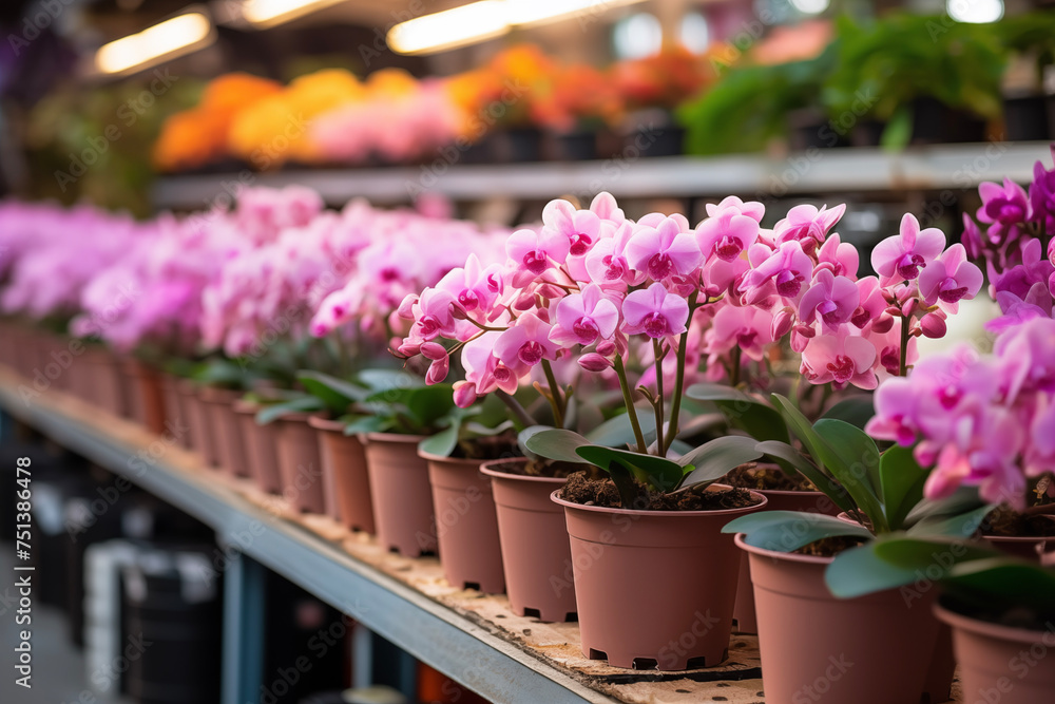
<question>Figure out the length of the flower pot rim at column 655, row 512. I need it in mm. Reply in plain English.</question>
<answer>The estimate for the length of the flower pot rim at column 655, row 512 is 120 mm.</answer>
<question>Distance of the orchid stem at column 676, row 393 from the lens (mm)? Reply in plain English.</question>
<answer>Along the camera's viewing axis, the orchid stem at column 676, row 393 is 966 mm out.</answer>
